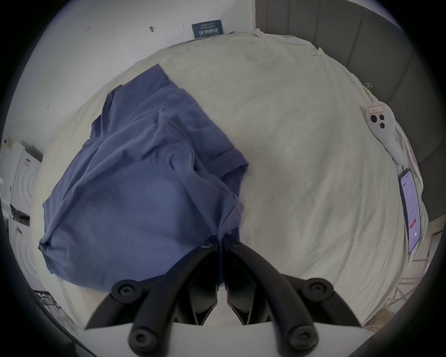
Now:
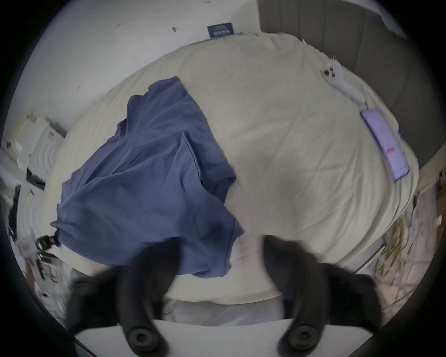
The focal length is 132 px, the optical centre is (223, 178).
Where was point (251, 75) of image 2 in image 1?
[289, 119]
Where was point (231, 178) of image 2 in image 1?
moved
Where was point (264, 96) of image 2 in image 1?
[322, 184]
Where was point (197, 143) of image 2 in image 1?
moved
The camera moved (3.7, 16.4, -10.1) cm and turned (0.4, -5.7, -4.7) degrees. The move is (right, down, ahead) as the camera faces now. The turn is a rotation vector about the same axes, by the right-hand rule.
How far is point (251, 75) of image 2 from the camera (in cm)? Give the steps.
Match in image 1: (289, 119)
Lens distortion: too large to triangulate
Depth by eye ≈ 23.1 cm
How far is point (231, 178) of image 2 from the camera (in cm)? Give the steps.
Match in image 1: it moved, so can't triangulate
Depth by eye ≈ 16.9 cm
